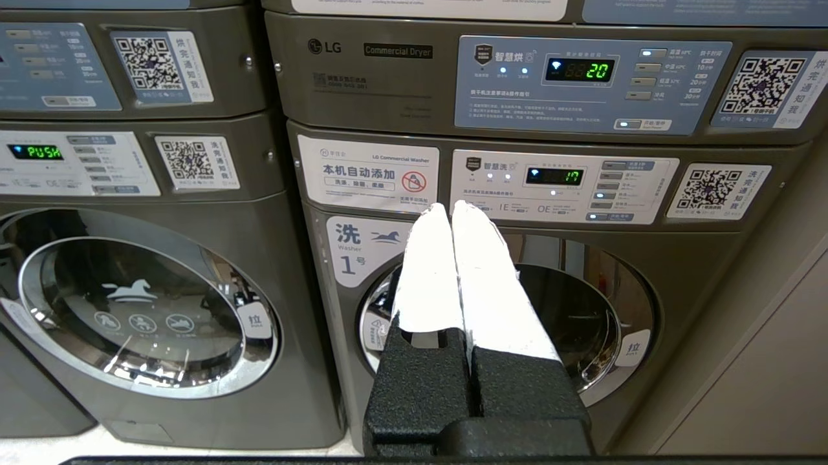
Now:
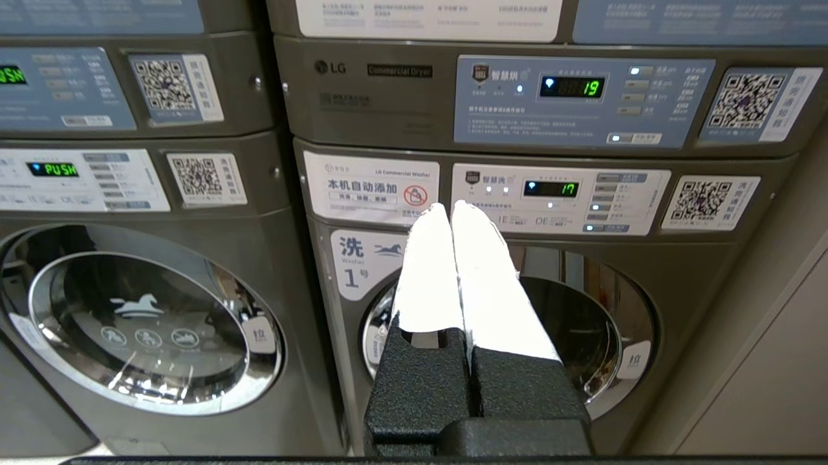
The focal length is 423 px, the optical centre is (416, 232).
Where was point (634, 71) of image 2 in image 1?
[645, 53]
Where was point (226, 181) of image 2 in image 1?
[217, 165]
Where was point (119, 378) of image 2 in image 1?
[115, 361]
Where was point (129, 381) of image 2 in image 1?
[125, 365]
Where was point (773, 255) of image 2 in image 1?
[778, 244]
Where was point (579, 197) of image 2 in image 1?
[583, 185]
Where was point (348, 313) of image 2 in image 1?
[345, 299]
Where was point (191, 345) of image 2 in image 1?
[186, 330]
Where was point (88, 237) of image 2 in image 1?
[81, 221]
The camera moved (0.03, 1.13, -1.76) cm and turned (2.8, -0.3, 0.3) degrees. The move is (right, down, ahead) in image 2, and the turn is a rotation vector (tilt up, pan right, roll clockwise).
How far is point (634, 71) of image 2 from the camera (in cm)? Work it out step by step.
Match in image 1: (645, 53)
Lens distortion: small
Corrected for the turn = (645, 53) rotated by (-2.8, 0.3, -0.3) degrees = (643, 75)
Disparity in x = 643 - 634 = 9 px, too small to triangulate
Depth by eye ~ 46.5 cm
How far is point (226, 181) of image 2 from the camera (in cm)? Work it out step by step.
Match in image 1: (217, 165)
Lens distortion: small
Corrected for the turn = (217, 165) rotated by (-2.8, 0.3, -0.3) degrees = (221, 187)
Disparity in y = 187 - 181 = 6 px, too small to triangulate
Depth by eye ~ 62.6 cm
